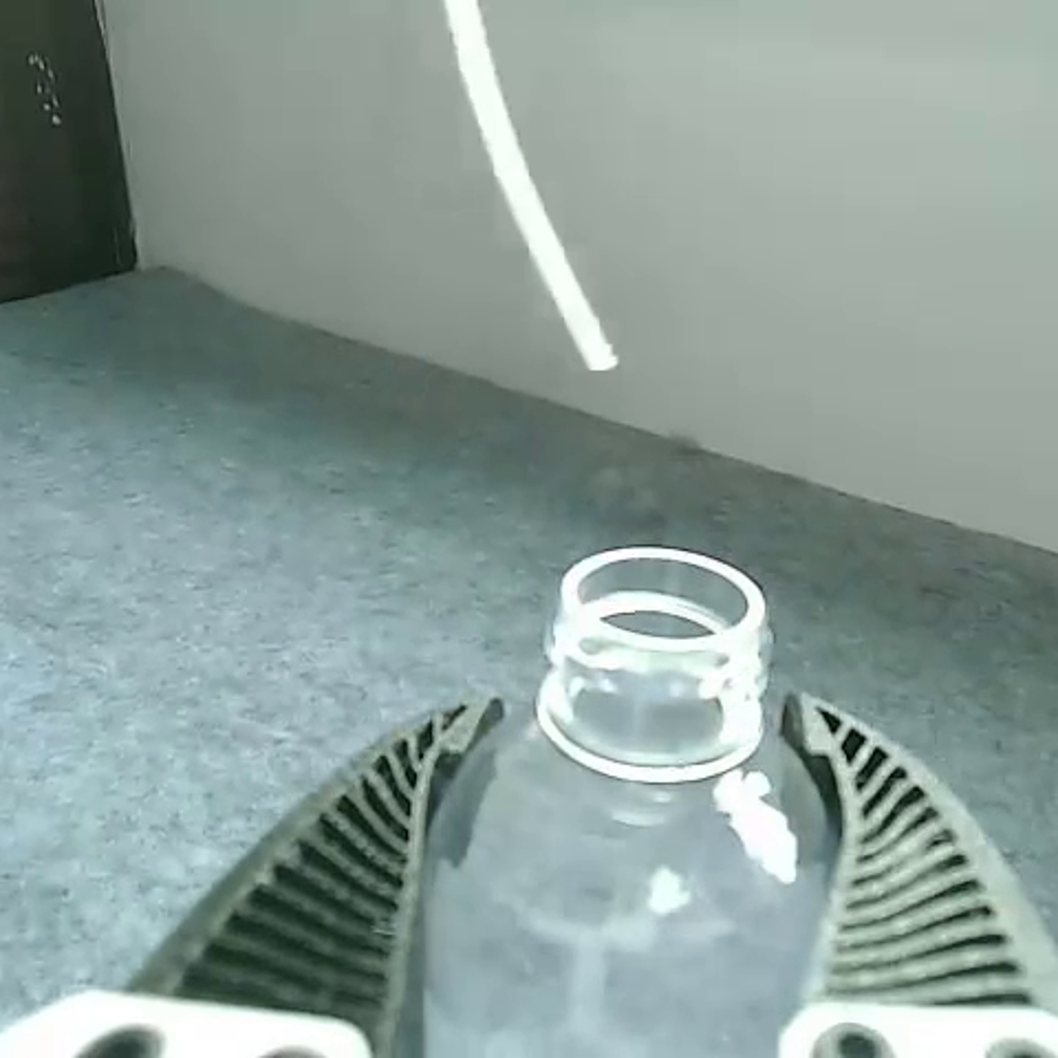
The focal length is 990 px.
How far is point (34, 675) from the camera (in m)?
0.333
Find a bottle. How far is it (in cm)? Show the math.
Location: (631, 849)
Edge pixels: (439, 802), (823, 802)
Apparent size = 823 - 439 = 384 px
True size ≈ 4.1 cm
Distance from the camera = focal length × true size / apparent size = 990 × 4.1 / 384 = 10.6 cm
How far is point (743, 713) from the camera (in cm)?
10.3
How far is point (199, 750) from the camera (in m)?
0.309
